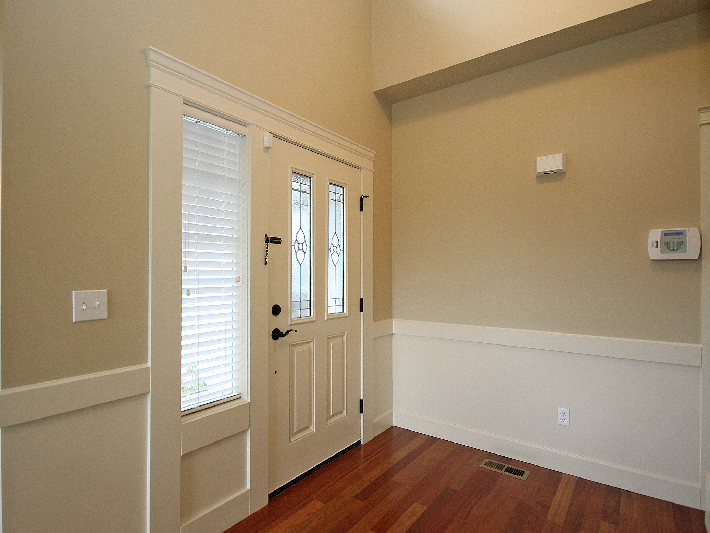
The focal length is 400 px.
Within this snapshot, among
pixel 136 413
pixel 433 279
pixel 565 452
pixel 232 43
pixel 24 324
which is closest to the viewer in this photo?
pixel 24 324

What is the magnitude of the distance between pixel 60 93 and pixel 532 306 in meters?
2.91

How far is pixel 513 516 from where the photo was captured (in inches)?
87.4

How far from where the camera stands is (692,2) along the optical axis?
229 cm

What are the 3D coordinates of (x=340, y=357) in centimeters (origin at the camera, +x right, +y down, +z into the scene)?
(-11, 66, 291)

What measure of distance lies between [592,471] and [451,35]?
3.12m

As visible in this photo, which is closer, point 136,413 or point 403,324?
point 136,413

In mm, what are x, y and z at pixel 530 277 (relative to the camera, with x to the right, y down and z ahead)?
(1240, 76, 2882)

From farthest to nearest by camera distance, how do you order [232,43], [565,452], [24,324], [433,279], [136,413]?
[433,279]
[565,452]
[232,43]
[136,413]
[24,324]

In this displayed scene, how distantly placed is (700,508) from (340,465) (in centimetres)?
207

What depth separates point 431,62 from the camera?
9.89ft

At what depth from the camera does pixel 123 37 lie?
5.44ft

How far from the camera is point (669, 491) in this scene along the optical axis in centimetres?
239

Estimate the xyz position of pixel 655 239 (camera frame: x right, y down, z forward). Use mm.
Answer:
(1784, -163, 2443)

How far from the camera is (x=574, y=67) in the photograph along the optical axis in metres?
2.74

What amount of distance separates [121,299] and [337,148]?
1.79 meters

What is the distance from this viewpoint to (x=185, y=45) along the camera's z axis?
1889 mm

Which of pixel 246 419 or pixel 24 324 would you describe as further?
pixel 246 419

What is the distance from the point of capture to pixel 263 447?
2.26 m

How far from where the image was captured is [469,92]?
315cm

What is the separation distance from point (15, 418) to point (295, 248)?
1578mm

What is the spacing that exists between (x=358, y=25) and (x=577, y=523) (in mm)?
3597

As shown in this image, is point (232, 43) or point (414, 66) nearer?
point (232, 43)
